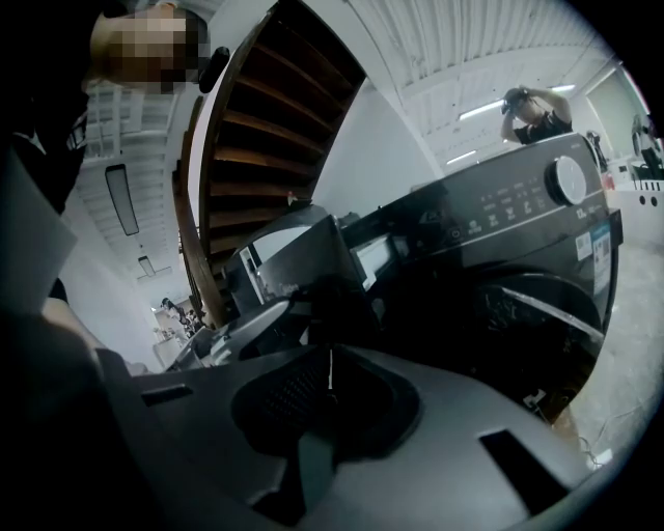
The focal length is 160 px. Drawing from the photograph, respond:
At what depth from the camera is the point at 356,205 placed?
170.5 centimetres

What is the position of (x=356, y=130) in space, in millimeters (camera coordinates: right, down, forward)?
(251, -1524, 1389)

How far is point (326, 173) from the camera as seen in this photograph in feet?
5.617

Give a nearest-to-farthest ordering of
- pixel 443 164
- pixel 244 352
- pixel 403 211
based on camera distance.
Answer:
pixel 244 352
pixel 403 211
pixel 443 164

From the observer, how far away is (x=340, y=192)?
5.657 feet

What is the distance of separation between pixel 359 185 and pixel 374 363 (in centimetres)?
183.2

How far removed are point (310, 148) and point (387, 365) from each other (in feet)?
6.189

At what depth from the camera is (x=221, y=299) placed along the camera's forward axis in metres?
1.258

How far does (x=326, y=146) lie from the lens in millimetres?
1564

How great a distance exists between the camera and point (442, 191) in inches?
6.75

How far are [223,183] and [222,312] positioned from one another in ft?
3.731

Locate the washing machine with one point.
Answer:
[519, 270]

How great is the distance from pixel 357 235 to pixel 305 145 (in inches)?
63.71

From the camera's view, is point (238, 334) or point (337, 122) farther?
point (337, 122)

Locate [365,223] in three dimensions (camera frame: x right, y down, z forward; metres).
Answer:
(0.053, -0.073, 0.250)

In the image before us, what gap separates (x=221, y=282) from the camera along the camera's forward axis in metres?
1.571

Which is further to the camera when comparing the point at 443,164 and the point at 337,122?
the point at 443,164

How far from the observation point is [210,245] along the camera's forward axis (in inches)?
47.35
